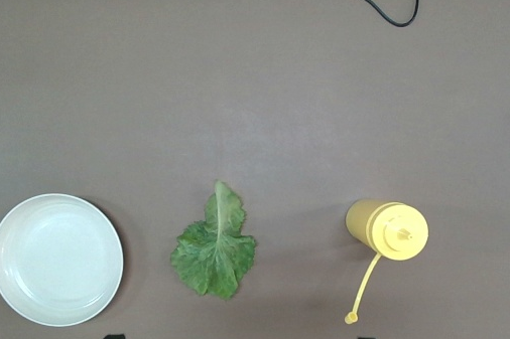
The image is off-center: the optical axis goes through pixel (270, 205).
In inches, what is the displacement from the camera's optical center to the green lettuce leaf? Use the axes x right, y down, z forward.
(-3.4, 3.0, 22.9)

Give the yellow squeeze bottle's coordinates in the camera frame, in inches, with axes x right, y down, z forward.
(5.1, 1.0, 16.4)

